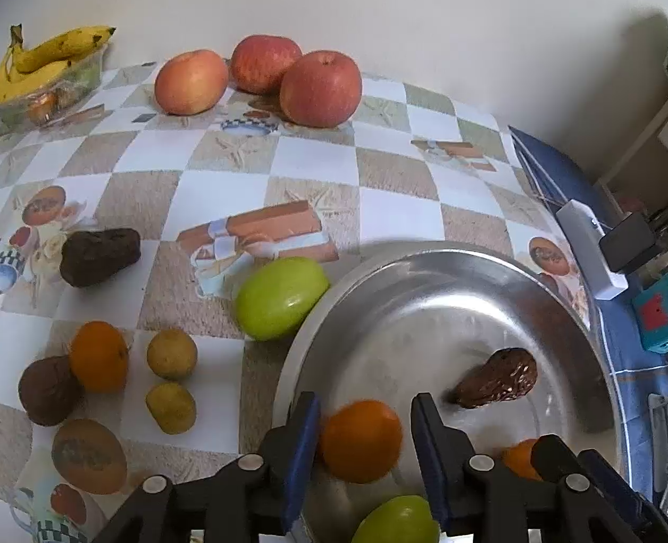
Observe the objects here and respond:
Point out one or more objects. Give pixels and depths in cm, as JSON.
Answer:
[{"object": "orange", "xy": [362, 441], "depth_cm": 11.6}, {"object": "green fruit", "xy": [392, 542], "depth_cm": 9.7}, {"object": "steel bowl", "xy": [410, 281], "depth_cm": 19.0}]

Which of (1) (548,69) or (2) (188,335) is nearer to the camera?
(2) (188,335)

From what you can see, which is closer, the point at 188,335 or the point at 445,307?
the point at 188,335

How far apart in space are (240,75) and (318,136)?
121 millimetres

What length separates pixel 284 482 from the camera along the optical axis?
68mm

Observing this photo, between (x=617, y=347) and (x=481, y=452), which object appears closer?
(x=481, y=452)

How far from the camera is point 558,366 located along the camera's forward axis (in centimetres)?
19.2

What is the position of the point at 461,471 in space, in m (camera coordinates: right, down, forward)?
(0.033, 0.051, 0.068)

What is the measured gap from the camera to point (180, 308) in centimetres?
17.2

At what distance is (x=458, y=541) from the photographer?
12.5cm

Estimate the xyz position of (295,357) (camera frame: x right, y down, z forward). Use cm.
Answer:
(-1.7, 3.7, 13.8)

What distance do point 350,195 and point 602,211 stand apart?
1.408 feet

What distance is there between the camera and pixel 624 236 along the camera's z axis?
0.744 ft

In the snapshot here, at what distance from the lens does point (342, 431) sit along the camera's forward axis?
0.399ft

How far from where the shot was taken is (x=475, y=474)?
63 millimetres

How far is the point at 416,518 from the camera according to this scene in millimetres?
108

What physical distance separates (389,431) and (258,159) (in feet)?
0.689

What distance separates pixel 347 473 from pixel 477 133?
392 mm
